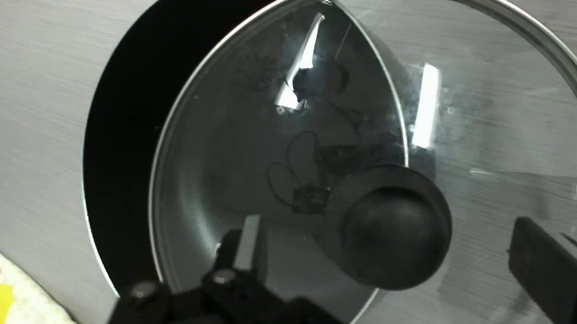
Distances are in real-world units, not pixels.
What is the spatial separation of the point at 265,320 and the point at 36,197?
54.4 cm

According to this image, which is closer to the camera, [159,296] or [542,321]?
[159,296]

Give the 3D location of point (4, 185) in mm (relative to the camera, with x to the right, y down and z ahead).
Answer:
(-362, 31, 582)

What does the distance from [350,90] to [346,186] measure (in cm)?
4.8

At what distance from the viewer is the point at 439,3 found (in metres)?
0.31

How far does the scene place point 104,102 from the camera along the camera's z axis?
339mm

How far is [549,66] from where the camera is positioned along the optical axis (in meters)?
0.27

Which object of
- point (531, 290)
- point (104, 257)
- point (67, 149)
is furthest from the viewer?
point (67, 149)

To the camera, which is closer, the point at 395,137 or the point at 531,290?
the point at 531,290

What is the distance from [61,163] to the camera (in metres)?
0.52

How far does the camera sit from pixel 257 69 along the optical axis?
0.23m

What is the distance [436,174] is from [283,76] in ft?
0.46

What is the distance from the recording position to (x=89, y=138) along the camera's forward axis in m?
0.34

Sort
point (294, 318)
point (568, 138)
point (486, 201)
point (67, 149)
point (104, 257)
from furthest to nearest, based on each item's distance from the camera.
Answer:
1. point (67, 149)
2. point (104, 257)
3. point (486, 201)
4. point (568, 138)
5. point (294, 318)

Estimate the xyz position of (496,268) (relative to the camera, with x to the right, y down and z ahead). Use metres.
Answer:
(0.137, 0.071, 0.287)

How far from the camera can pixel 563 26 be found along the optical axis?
269 mm

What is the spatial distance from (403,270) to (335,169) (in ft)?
0.20

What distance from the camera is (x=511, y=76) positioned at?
0.926 feet

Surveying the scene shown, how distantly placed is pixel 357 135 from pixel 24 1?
20.66 inches

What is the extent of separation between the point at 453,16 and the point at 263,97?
156mm

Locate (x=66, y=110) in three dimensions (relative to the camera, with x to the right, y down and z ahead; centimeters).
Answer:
(-25.1, -5.8, 51.8)

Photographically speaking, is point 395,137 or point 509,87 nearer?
point 395,137

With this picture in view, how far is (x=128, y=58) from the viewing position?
33.0 centimetres
